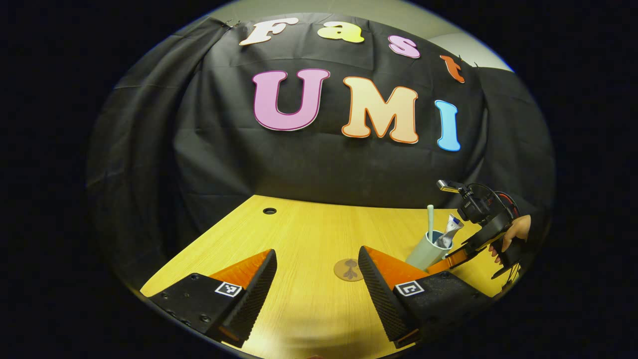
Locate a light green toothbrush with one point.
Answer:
(430, 217)

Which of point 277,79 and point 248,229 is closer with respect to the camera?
point 248,229

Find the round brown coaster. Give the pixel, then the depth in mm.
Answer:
(349, 269), 325 mm

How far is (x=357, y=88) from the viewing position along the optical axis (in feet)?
1.735

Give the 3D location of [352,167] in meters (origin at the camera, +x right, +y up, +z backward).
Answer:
(0.138, 0.072, -0.642)

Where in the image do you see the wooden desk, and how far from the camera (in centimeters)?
(304,229), 49.8 centimeters

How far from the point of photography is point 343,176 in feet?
2.153

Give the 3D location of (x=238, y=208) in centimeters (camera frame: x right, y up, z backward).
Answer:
(-31.7, -11.6, -56.5)

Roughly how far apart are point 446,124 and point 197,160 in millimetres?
1235

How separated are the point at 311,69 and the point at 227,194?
28.42 inches

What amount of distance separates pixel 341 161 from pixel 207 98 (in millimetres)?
696

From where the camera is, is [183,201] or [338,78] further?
[183,201]

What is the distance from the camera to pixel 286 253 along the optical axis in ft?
1.213

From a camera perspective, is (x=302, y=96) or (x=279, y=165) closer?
(x=302, y=96)

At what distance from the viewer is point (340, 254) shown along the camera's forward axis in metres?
0.389

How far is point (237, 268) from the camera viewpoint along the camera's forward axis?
3.69 inches

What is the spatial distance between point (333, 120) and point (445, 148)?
595mm

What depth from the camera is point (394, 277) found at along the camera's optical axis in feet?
0.269

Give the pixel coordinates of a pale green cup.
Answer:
[423,254]

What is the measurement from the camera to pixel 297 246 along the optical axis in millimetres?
408

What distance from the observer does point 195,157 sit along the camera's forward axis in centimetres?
57.1
